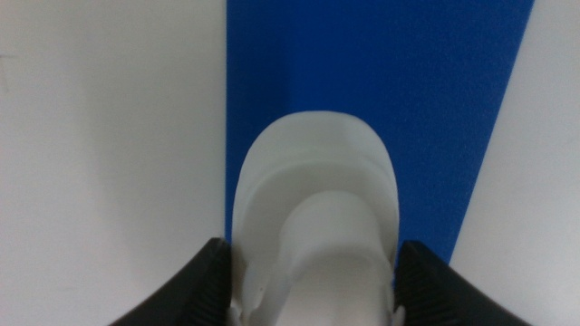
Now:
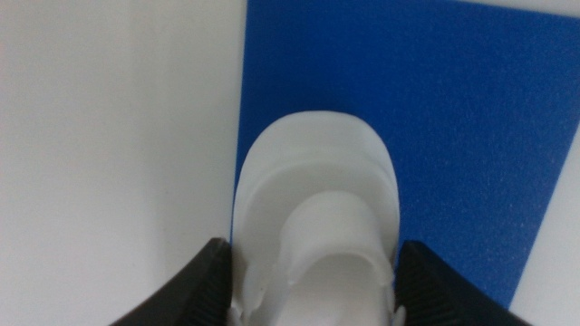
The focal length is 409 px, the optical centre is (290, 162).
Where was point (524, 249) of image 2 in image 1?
[485, 129]
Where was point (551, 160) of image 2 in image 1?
[507, 43]
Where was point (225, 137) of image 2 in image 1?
[214, 38]
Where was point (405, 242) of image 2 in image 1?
on the gripper
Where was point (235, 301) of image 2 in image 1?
moved
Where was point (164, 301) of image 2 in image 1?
on the gripper
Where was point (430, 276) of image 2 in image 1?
on the gripper
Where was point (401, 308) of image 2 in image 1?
on the gripper
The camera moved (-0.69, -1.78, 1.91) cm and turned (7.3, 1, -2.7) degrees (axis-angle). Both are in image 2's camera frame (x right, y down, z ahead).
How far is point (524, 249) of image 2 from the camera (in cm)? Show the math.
Match in image 1: (485, 129)
Lens distortion: small
With the camera's turn undone = (485, 129) rotated by (-7.3, -1, 2.7) degrees = (476, 190)
Parallax in y = 190 - 249 = -59 px
Pixels from centre = 190 - 162 = 28 px
Depth = (focal length * move down - pixels from centre * move ahead) / parallax = (409 * (-1.78) - 28 * 1.91) / (-59) = (-728.02 - 53.48) / (-59) = -781.5 / (-59) = 13.2 cm
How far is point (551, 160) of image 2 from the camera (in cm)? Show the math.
Match in image 1: (507, 43)
Lens distortion: small
With the camera's turn undone = (507, 43) rotated by (-7.3, -1, 2.7) degrees = (496, 108)
Parallax in x = 496 - 551 = -55 px
Pixels from centre = 496 - 290 = 206 px
Depth = (focal length * move right - pixels from centre * move ahead) / parallax = (409 * (-0.69) - 206 * 1.91) / (-55) = (-282.21 - 393.46) / (-55) = -675.67 / (-55) = 12.3 cm
